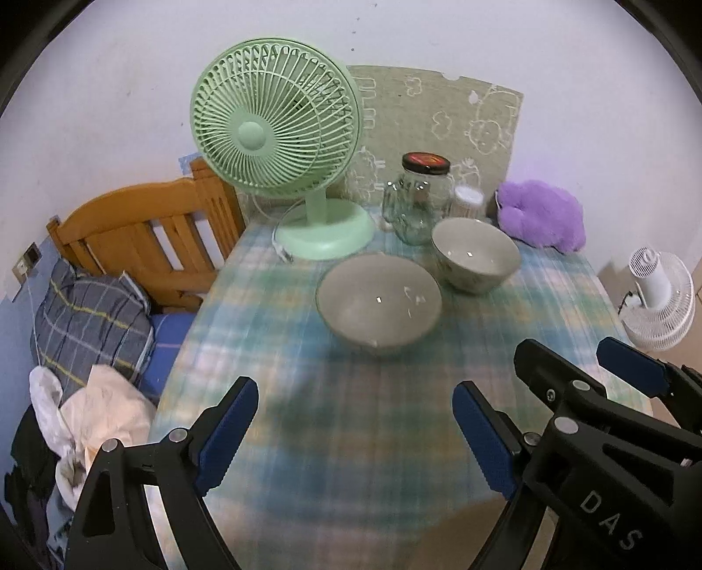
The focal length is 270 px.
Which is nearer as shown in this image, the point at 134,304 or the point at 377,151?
the point at 377,151

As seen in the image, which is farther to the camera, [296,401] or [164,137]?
[164,137]

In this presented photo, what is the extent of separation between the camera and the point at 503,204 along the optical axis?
0.428 meters

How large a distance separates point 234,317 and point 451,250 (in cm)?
31.4

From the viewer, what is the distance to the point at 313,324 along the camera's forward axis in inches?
12.92

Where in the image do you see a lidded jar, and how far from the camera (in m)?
(424, 197), 0.361 m

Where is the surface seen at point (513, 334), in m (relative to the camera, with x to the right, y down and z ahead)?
(0.210, 0.038, 0.309)

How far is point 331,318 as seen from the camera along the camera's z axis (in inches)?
10.16

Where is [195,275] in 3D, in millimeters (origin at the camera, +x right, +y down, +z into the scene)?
(-456, -87, 679)

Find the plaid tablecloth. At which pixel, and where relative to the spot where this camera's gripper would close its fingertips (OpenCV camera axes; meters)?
[373, 421], offset (0.020, 0.079, 0.118)

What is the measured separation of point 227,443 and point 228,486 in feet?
0.634

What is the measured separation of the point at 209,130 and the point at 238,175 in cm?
7.2

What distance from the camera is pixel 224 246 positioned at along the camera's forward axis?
57.6cm

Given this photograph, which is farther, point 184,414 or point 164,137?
point 164,137

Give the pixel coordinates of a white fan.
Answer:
(660, 303)

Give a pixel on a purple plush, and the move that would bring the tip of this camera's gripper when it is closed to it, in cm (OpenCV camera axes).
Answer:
(542, 215), offset (35.2, -20.3, 26.2)

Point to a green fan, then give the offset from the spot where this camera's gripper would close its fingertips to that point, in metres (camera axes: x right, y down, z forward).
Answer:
[277, 119], offset (-0.075, -0.219, 0.081)

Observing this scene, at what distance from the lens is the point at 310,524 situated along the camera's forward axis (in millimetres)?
181

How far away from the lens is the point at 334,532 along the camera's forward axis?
0.176m

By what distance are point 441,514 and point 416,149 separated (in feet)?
1.755

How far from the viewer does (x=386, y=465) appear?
21.9cm

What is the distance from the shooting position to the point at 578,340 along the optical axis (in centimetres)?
29.4
